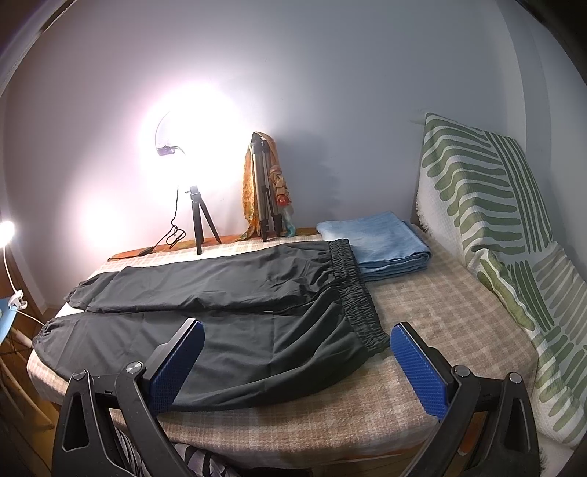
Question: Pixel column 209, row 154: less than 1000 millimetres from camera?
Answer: yep

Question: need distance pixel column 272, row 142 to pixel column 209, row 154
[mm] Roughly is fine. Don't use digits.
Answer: two hundred three millimetres

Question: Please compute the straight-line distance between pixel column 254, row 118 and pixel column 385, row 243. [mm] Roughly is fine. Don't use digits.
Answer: five hundred seventeen millimetres

